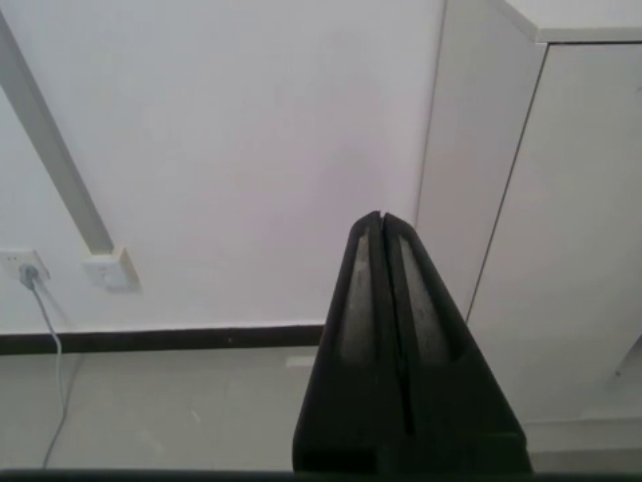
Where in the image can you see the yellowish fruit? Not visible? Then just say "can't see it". can't see it
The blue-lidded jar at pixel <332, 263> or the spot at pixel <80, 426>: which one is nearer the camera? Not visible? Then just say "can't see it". can't see it
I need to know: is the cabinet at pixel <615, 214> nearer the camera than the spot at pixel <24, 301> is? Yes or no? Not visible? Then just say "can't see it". Yes.
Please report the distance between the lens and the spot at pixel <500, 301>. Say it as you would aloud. Forty centimetres.
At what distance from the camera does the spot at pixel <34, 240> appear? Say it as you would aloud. Sixty-four centimetres.
